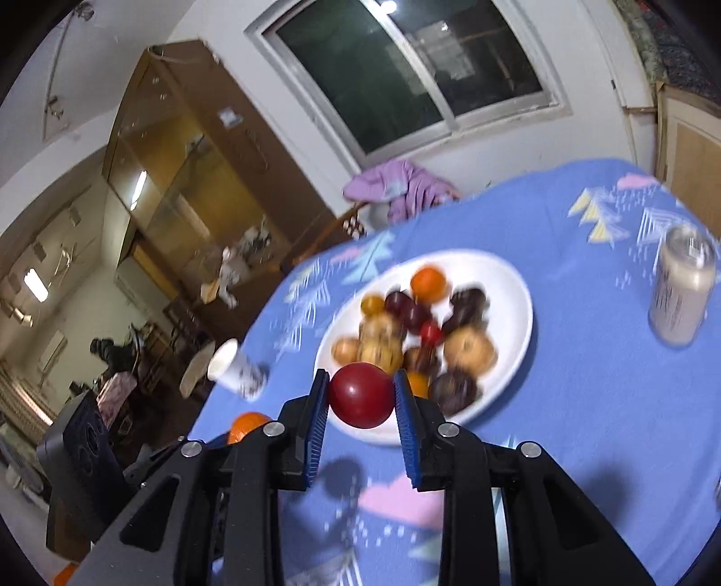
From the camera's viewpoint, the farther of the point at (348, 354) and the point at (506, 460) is the point at (348, 354).
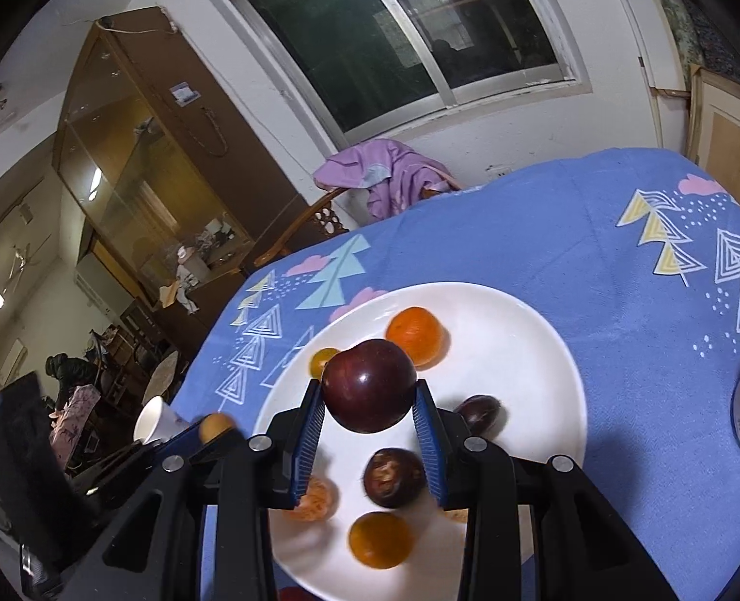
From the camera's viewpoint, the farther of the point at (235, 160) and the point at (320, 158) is the point at (320, 158).
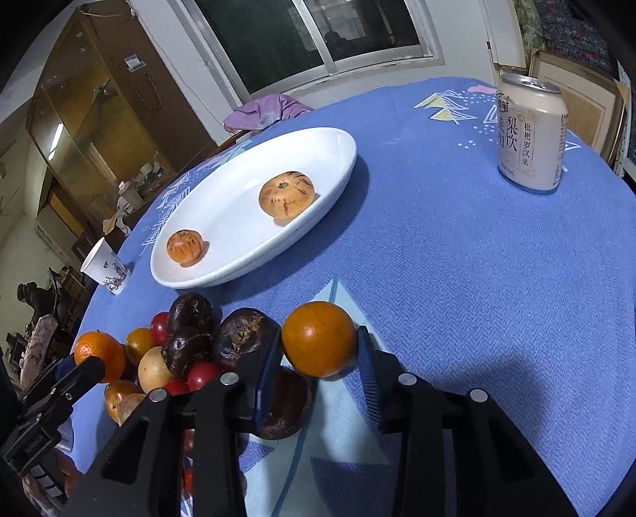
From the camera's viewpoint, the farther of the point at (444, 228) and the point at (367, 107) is the point at (367, 107).
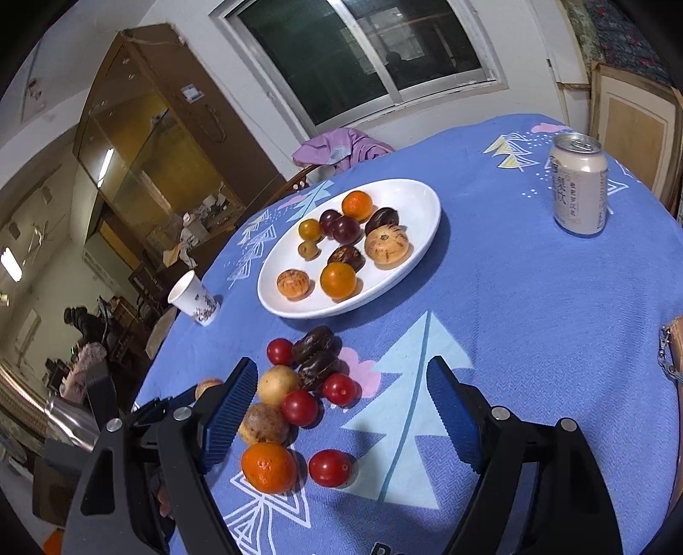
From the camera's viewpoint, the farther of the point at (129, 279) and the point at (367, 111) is the point at (129, 279).
